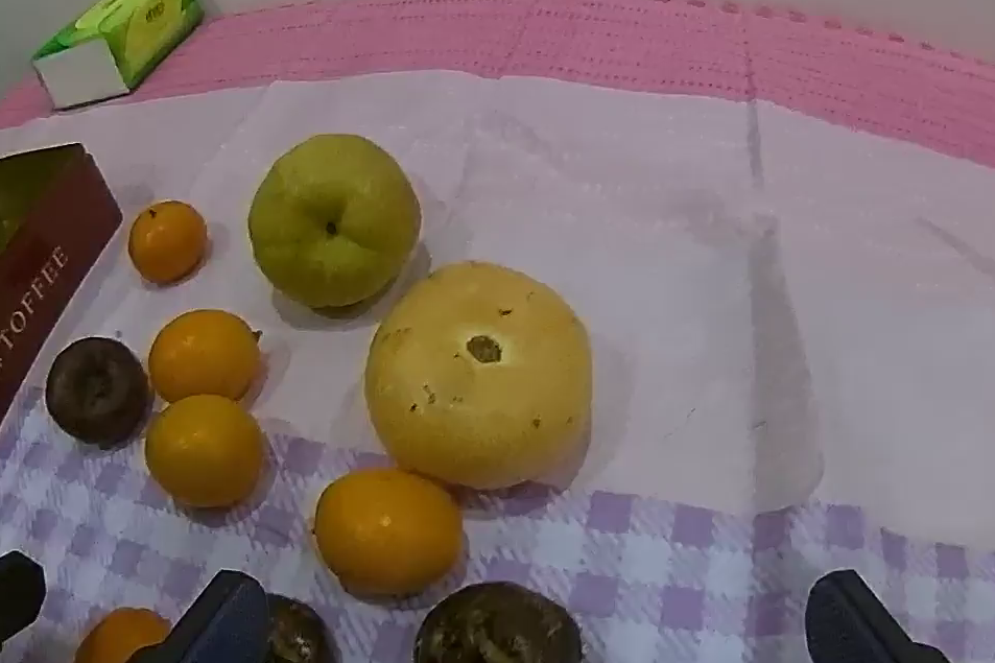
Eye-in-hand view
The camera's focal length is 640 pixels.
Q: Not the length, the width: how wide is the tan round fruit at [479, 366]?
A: 6.2 cm
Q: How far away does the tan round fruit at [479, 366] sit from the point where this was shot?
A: 17.0 cm
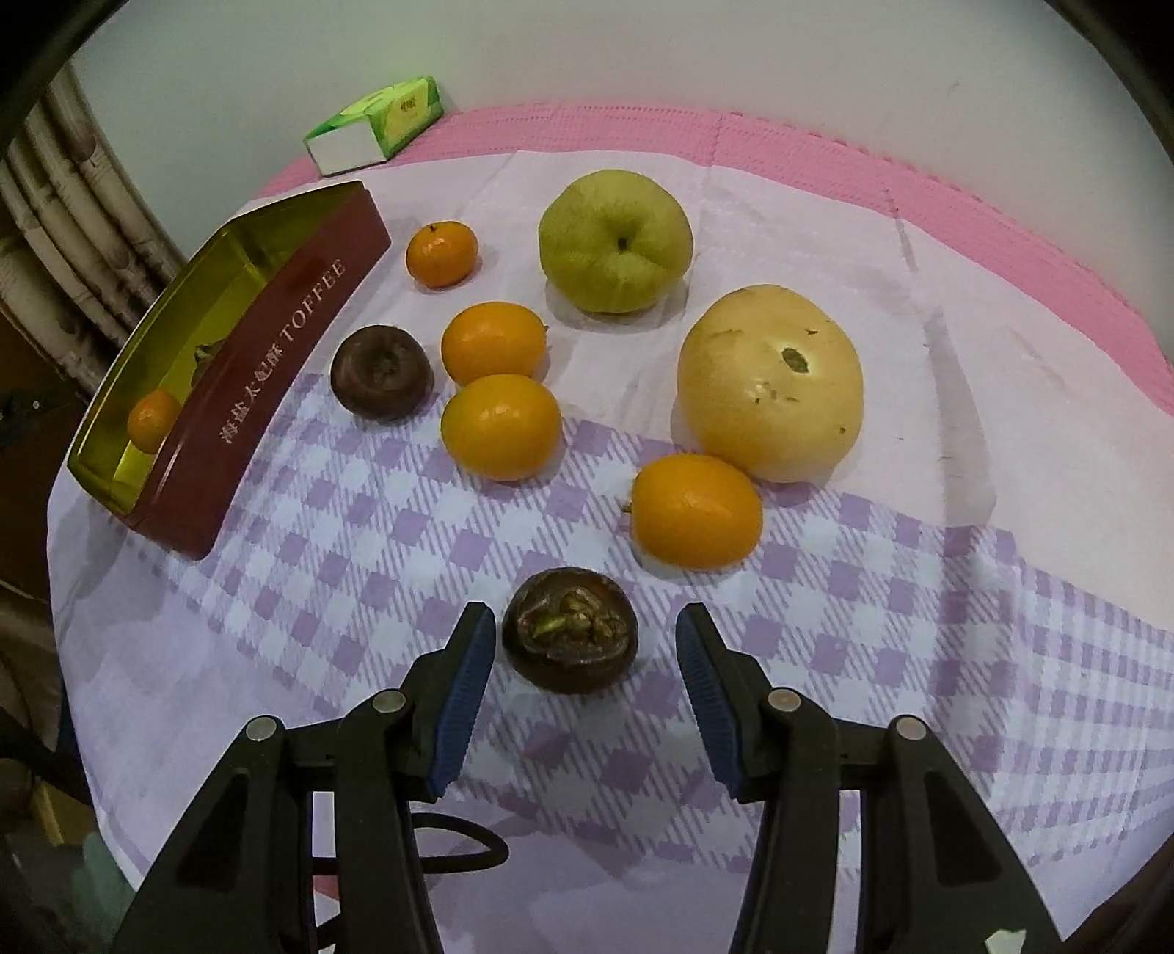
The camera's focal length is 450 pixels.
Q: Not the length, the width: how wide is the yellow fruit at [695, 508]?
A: 3.9 cm
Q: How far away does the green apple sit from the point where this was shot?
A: 15.5 cm
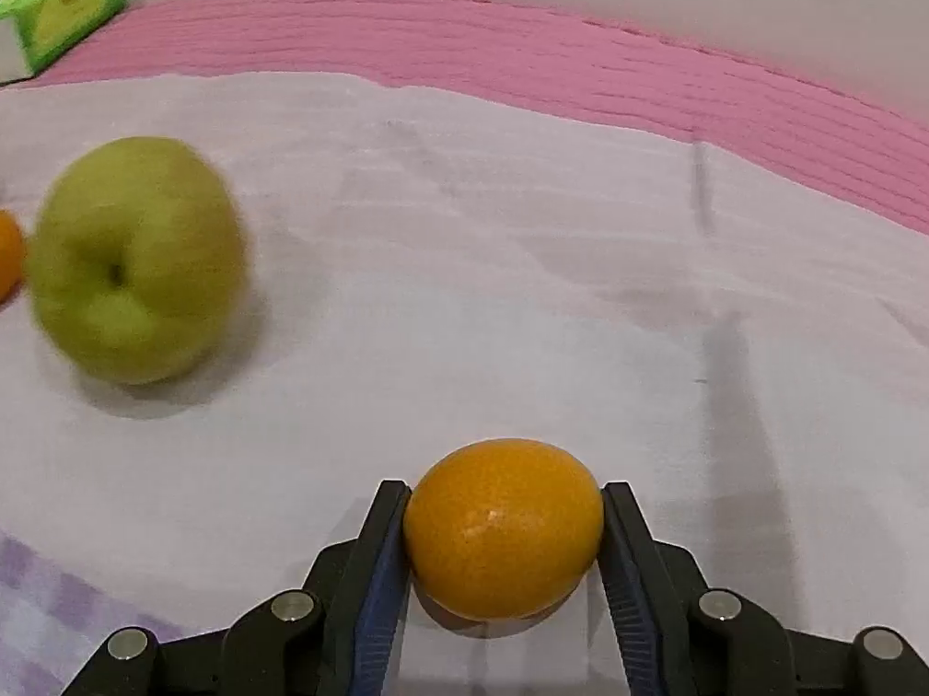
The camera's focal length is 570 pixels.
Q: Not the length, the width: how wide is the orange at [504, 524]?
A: 3.7 cm
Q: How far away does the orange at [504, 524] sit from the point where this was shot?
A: 9.4 cm
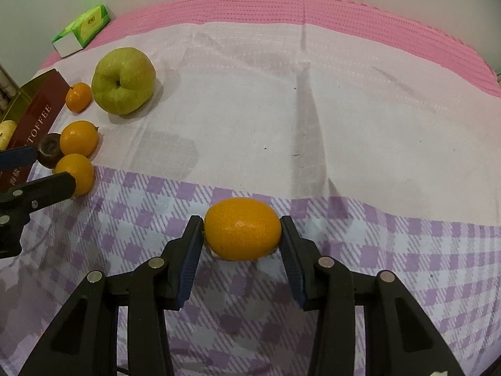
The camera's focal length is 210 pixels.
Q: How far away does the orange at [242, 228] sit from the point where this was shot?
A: 9.8 cm
